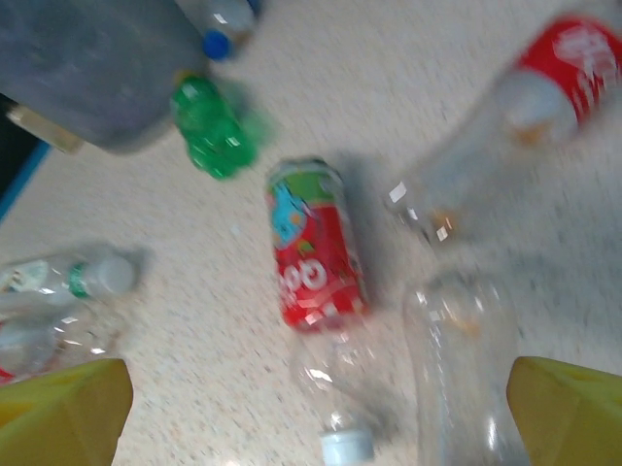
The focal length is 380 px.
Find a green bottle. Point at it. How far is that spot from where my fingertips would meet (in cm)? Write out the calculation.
Where the fingertips would meet: at (318, 378), depth ≈ 9.3 cm
Green bottle: at (221, 148), depth ≈ 36.6 cm
Forward = object depth − fingertip depth = 36.6 − 9.3 = 27.3 cm
Right of the fingertips ≈ -8.9 cm
Down from the fingertips ≈ -12.0 cm
Distance = √(forward² + right² + down²) = √(27.3² + (-8.9)² + (-12.0)²) = 31.1 cm
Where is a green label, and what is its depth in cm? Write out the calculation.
Pixel: (76, 283)
Opposite edges: (76, 264), (79, 297)
Apparent size = √((79 − 76)² + (297 − 264)²) = 33 px
Physical size ≈ 3.4 cm
Distance = focal length × physical size ÷ apparent size = 380 × 3.4 ÷ 33 = 39.2 cm
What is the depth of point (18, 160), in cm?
64.9
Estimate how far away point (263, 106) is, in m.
0.424
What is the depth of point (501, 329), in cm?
23.8
